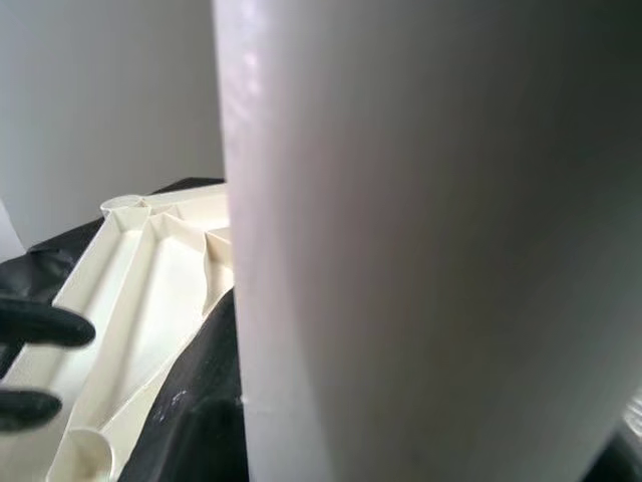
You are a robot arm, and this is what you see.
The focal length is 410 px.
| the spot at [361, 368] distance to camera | 6.3 centimeters |
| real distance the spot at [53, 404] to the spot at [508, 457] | 21.5 centimeters |
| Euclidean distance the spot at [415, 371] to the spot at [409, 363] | 0.2 centimeters |
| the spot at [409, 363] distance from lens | 6.2 centimeters |
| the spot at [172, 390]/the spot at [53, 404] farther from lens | the spot at [53, 404] |
